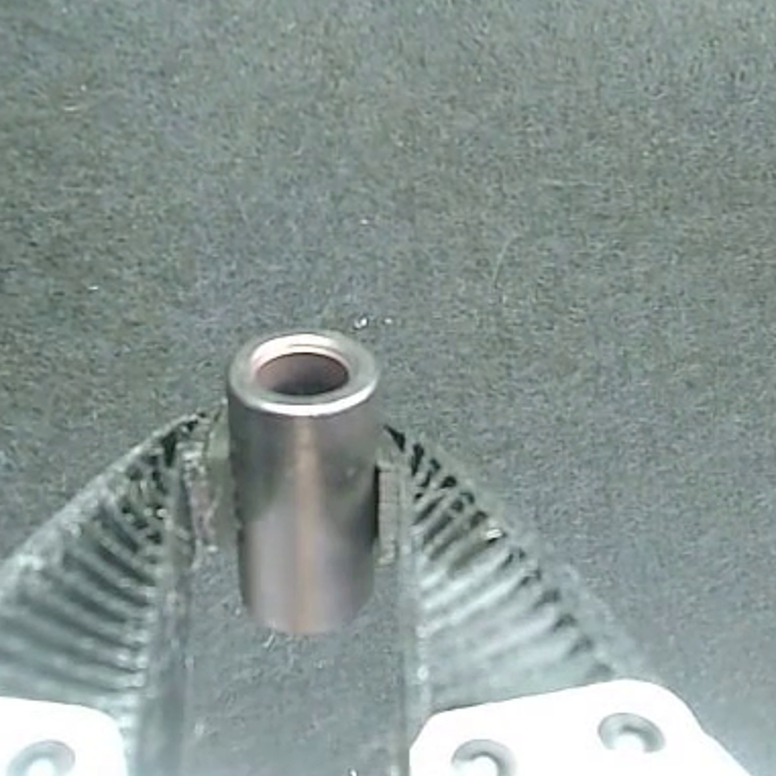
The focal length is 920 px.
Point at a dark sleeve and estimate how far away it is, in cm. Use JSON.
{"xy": [300, 506], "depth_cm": 11.4}
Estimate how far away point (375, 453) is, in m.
0.118
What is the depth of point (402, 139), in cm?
18.6
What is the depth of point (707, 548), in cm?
20.3
